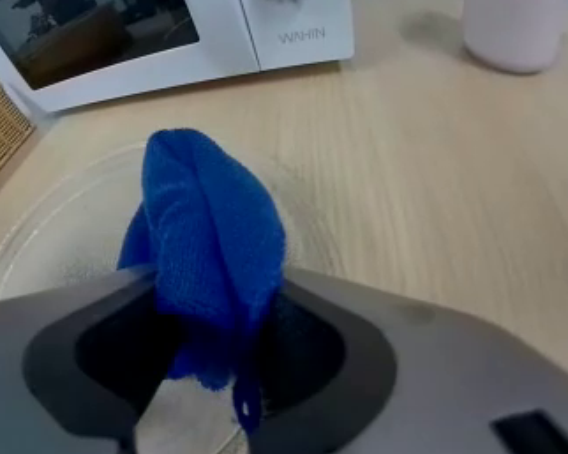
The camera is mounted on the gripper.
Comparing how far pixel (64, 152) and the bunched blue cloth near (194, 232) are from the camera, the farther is pixel (64, 152).
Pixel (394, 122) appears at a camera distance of 0.173 metres.
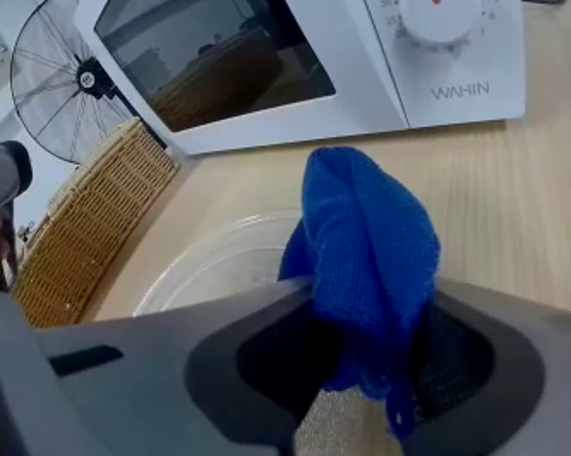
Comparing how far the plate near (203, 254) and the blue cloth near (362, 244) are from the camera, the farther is the plate.
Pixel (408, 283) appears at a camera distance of 0.082 metres.
